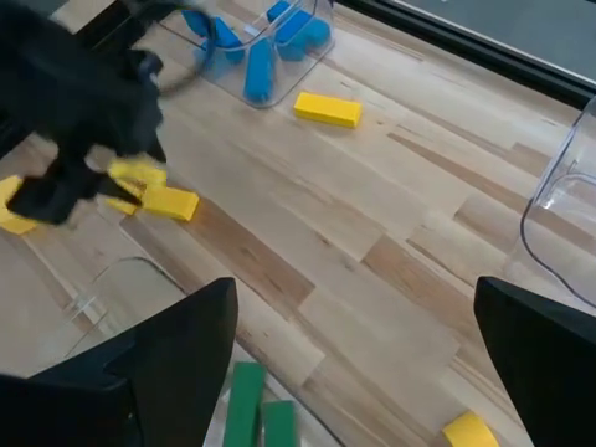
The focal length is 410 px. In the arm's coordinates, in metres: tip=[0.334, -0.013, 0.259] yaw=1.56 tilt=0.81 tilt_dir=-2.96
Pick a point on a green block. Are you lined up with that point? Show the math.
Green block: at (247, 373)
Spot straight below the gripper: (397, 372)
Offset right in the image ≈ -0.131 m
Offset up in the image ≈ 0.001 m
Image right, in the arm's axes = (cos(yaw), sin(yaw)) = (cos(1.56), sin(1.56)) = (0.011, 1.000)
Image up, in the arm's axes = (-sin(yaw), cos(yaw)) = (-1.000, 0.011)
Move = offset right × image right + offset up × image up = -0.131 × (0.011, 1.000) + 0.001 × (-1.000, 0.011) = (-0.002, -0.131) m
Target = tip + move = (0.334, -0.013) + (-0.002, -0.131) = (0.332, -0.144) m
Distance to move = √((-0.002)² + (-0.131)²) = 0.131 m
Lined up (within 0.02 m)? 0.131 ≥ 0.02, so no
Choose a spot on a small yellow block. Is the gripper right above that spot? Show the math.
Small yellow block: at (317, 107)
Spot straight below the gripper: (397, 372)
Offset right in the image ≈ -0.071 m
Offset up in the image ≈ 0.290 m
Image right, in the arm's axes = (cos(yaw), sin(yaw)) = (cos(1.56), sin(1.56)) = (0.011, 1.000)
Image up, in the arm's axes = (-sin(yaw), cos(yaw)) = (-1.000, 0.011)
Move = offset right × image right + offset up × image up = -0.071 × (0.011, 1.000) + 0.290 × (-1.000, 0.011) = (-0.291, -0.068) m
Target = tip + move = (0.334, -0.013) + (-0.291, -0.068) = (0.043, -0.081) m
Distance to move = √((-0.291)² + (-0.068)²) = 0.299 m
Lined up (within 0.02 m)? 0.299 ≥ 0.02, so no
